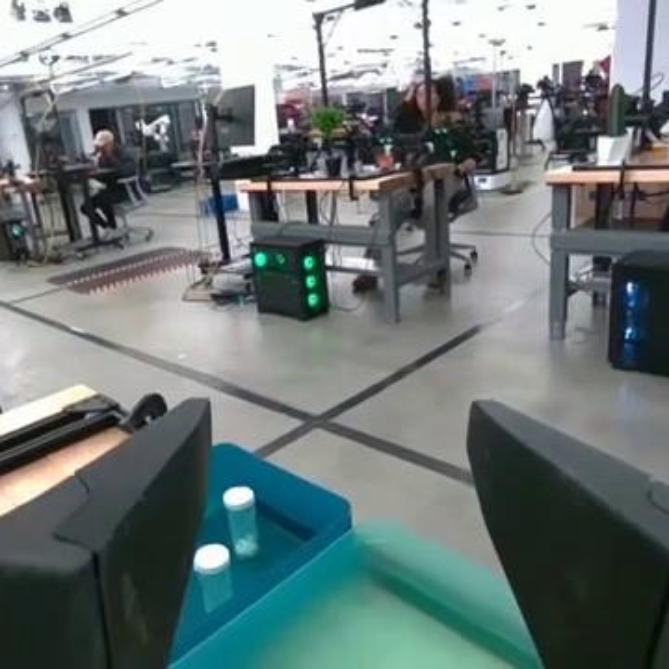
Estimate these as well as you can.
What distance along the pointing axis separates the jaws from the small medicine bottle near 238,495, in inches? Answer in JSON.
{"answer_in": 13.9}
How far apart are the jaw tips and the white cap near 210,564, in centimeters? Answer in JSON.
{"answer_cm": 38.5}
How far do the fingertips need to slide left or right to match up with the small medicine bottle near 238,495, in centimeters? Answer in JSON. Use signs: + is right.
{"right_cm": -4.9}
